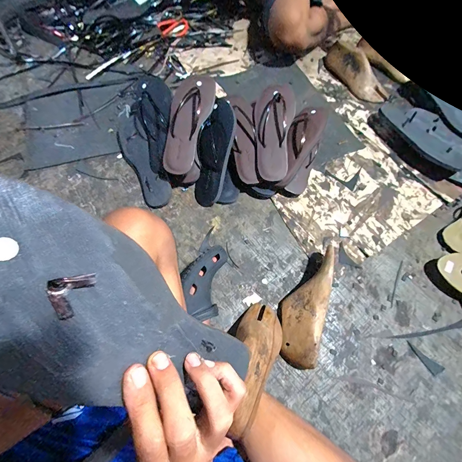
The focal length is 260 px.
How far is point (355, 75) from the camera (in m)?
0.771
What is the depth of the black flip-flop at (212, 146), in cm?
63.5
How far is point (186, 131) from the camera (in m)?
0.591
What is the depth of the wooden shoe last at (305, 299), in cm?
53.5
